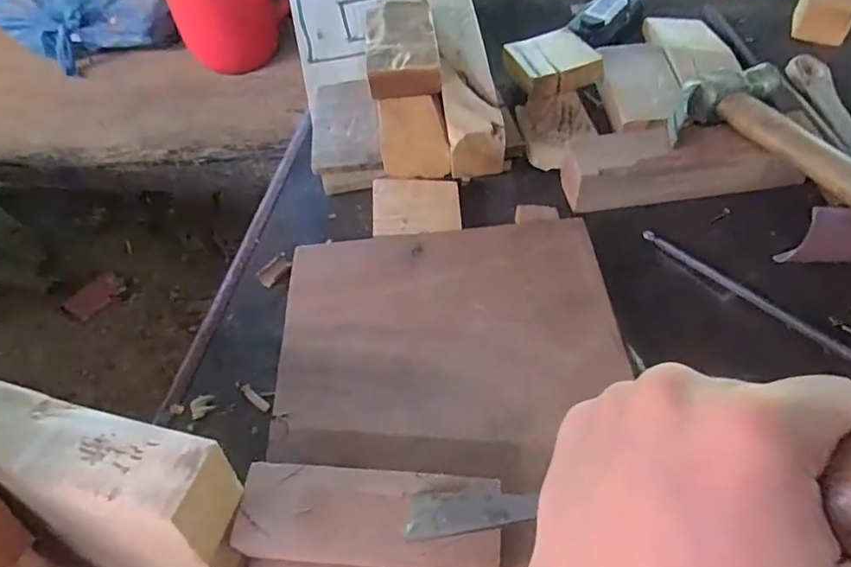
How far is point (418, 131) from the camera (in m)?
0.447
